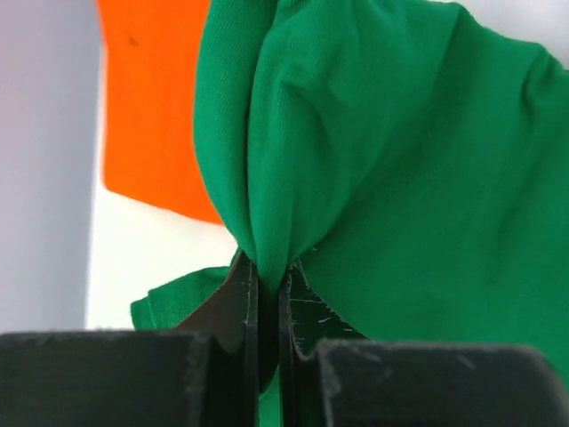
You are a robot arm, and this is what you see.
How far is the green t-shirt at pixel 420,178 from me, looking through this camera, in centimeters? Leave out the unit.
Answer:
16.6
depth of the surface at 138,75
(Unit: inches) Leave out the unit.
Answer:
12.6
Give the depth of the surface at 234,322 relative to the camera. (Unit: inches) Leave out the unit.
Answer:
3.2
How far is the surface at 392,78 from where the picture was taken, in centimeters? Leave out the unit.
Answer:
13.9
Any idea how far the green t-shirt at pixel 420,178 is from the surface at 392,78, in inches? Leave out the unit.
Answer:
1.8
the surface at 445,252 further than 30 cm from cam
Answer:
No
